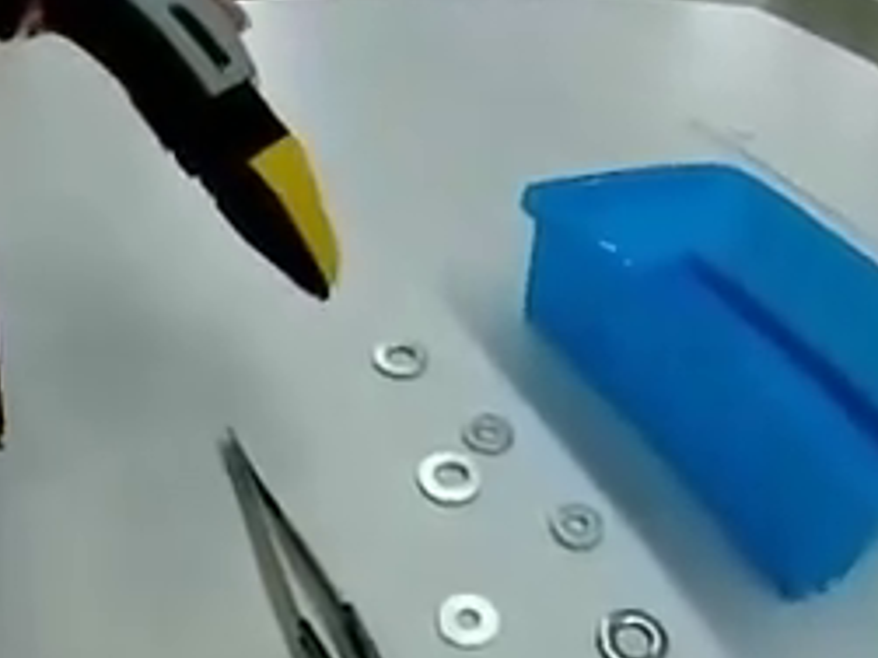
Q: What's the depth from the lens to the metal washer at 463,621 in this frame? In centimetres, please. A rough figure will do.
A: 19 centimetres
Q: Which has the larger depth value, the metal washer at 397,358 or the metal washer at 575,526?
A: The metal washer at 397,358
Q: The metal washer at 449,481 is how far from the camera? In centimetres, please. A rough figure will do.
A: 22 centimetres
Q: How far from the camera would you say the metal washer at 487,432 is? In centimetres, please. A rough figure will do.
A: 24 centimetres
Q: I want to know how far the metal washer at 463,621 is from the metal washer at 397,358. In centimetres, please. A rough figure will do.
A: 11 centimetres
